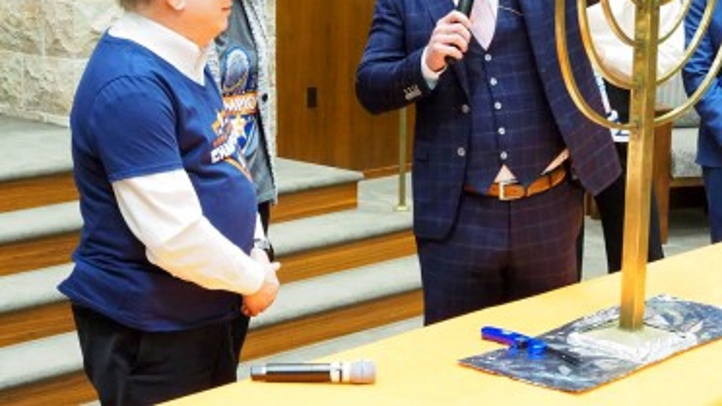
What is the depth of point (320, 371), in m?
2.146
